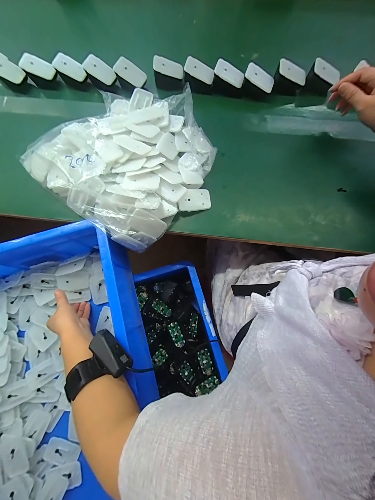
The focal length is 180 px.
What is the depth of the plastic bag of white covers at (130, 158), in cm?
36.1
